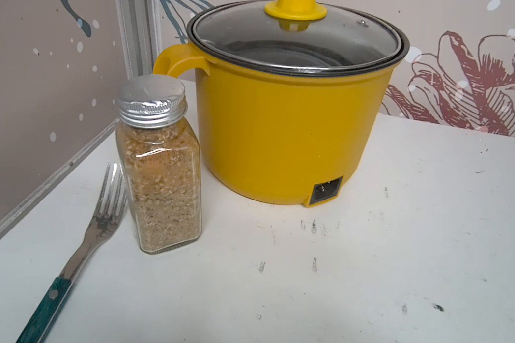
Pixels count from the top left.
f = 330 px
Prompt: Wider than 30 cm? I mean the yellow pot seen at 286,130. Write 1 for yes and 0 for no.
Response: 0

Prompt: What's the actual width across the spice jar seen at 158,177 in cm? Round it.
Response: Roughly 5 cm.

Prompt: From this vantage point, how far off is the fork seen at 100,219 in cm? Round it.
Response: It's about 27 cm away.

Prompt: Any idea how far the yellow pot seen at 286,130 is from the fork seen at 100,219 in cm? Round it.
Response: approx 16 cm

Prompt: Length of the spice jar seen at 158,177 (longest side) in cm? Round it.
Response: Roughly 12 cm.

